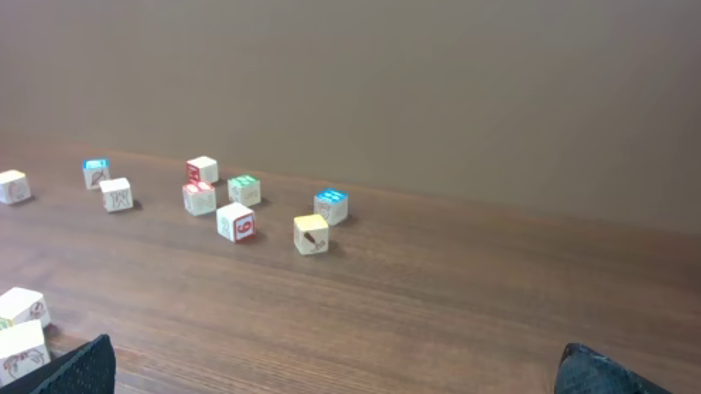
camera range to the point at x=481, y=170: 23.5 inches
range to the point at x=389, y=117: 23.7 inches
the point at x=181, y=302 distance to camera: 15.7 inches
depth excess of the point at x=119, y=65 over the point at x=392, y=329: 11.3 inches
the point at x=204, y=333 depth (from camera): 14.4 inches
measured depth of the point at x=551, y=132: 22.0 inches
